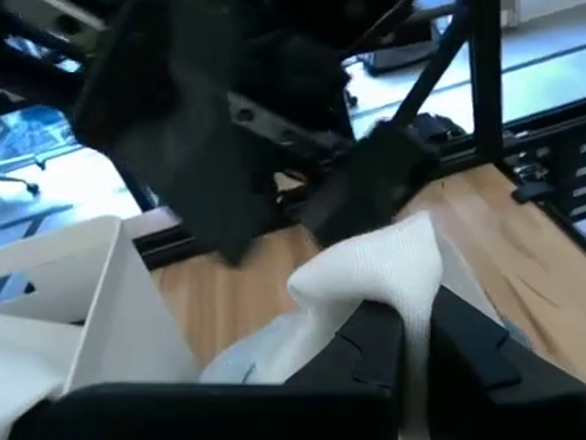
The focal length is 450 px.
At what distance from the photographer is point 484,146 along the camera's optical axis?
70.1 centimetres

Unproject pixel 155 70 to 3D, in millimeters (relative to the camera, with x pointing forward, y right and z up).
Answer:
(156, -44, 49)

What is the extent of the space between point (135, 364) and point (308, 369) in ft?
1.074

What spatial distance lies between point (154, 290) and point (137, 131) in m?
0.303

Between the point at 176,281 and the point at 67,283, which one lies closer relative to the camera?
the point at 67,283

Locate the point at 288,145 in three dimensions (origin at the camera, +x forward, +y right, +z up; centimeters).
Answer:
(19.4, -0.1, 3.2)

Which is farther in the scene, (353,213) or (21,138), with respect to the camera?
(21,138)

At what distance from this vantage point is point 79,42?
0.168 metres

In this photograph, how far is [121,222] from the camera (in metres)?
0.412

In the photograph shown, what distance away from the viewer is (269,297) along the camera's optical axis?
2.023ft

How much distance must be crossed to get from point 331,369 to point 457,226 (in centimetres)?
59.8

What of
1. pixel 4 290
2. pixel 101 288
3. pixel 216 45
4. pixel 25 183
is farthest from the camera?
pixel 25 183

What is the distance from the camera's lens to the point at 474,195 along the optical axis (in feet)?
2.170

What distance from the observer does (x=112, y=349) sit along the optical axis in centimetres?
32.7

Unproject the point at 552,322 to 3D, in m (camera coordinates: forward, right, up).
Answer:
(0.445, 0.278, -0.110)

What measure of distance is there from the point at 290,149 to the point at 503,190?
55.4 centimetres

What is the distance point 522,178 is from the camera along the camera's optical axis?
0.657m

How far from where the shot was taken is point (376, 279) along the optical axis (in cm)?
8.9

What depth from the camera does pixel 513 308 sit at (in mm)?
475

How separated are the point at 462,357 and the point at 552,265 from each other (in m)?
0.530

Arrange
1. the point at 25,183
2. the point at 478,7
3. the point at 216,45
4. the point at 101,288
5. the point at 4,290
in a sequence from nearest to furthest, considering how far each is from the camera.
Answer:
the point at 216,45 → the point at 101,288 → the point at 4,290 → the point at 478,7 → the point at 25,183

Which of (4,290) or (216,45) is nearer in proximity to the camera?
(216,45)

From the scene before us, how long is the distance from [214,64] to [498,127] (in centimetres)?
63.7
